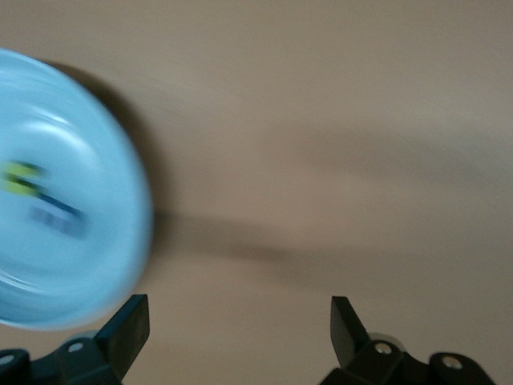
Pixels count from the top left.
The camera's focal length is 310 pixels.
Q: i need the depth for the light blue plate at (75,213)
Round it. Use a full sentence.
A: The estimated depth of the light blue plate at (75,213) from the camera is 23 centimetres.
